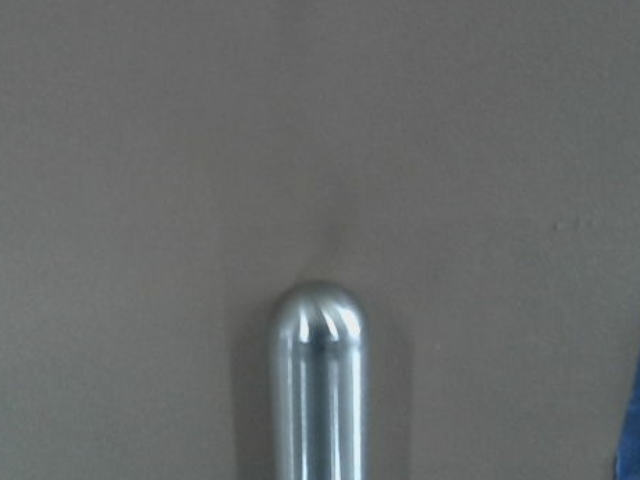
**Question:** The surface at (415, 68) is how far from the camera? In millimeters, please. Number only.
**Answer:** 150

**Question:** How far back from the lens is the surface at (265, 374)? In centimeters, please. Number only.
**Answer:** 17.6

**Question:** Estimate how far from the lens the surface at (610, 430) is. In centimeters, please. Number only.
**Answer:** 19.1

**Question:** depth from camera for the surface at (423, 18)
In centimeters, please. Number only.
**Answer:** 14.6

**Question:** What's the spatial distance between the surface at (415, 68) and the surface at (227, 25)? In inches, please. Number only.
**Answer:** 1.7

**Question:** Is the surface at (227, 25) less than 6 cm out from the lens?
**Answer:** no

